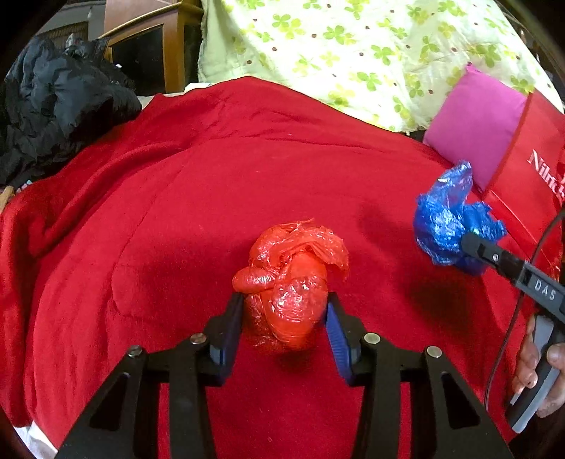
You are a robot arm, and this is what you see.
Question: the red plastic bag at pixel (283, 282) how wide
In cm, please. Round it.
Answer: About 4 centimetres.

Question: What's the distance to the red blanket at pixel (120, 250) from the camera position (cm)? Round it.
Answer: About 19 centimetres.

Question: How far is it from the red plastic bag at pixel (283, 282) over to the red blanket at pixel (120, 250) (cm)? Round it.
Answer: About 19 centimetres.

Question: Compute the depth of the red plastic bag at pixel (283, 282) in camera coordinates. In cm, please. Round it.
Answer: About 11 centimetres.

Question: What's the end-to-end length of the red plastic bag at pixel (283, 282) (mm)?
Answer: About 72 millimetres.

